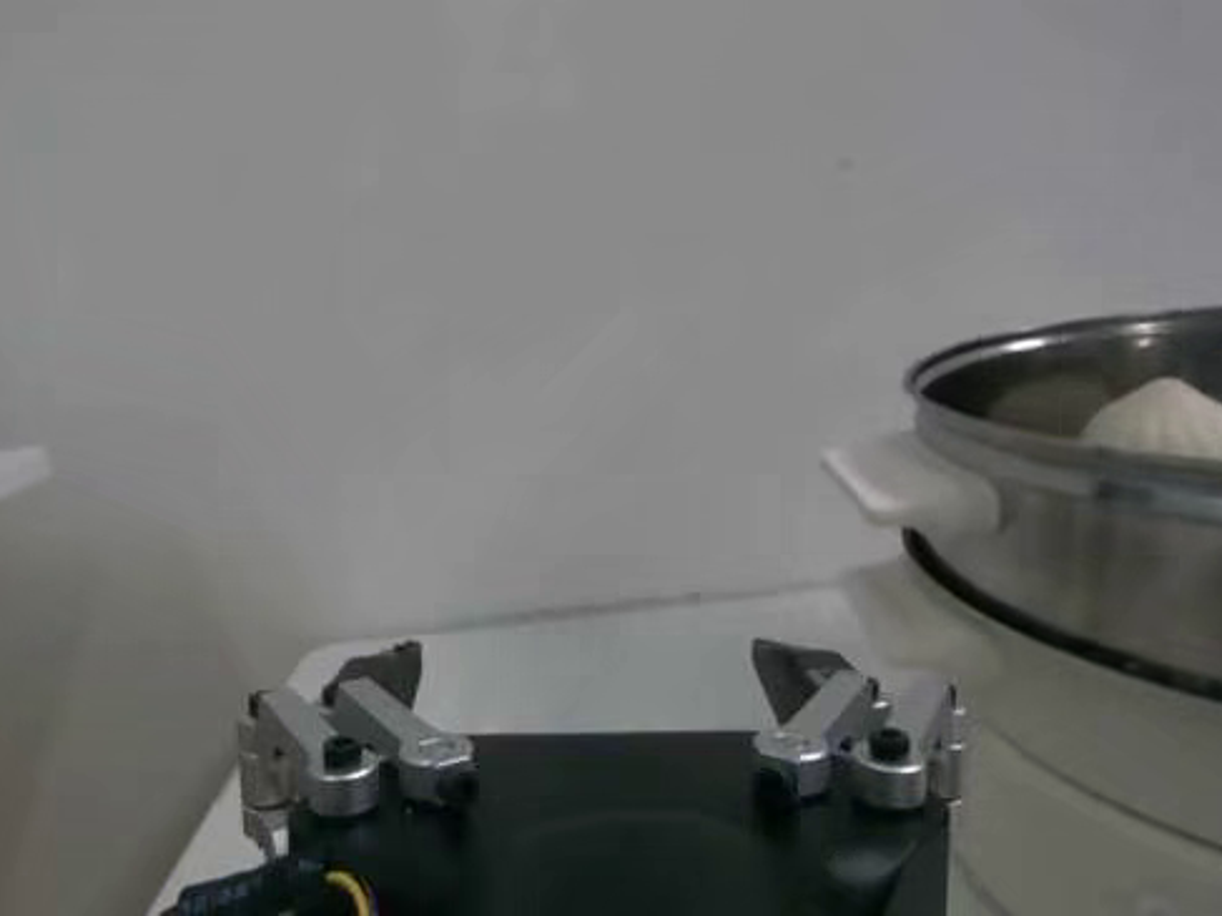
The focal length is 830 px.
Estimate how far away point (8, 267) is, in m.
0.607
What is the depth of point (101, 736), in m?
0.717
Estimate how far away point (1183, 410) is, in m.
0.371
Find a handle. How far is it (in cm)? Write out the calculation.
Pixel: (909, 488)
Opposite edges: (841, 484), (992, 484)
Size in the image = 992 - 841 = 151 px
True size ~ 5.4 cm
Distance from the camera = focal length * true size / size in the image = 830 * 5.4 / 151 = 29.7 cm
